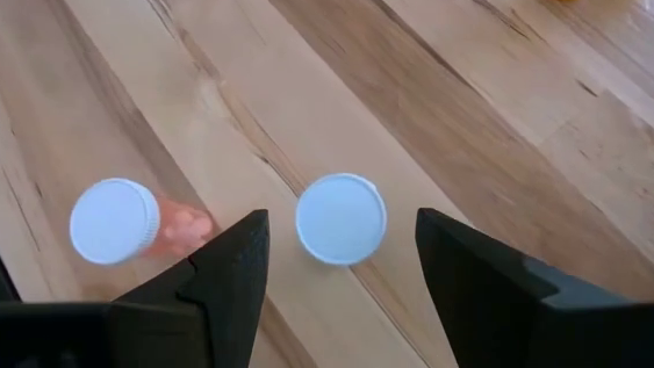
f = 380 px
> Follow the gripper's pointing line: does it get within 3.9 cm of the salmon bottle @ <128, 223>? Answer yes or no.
No
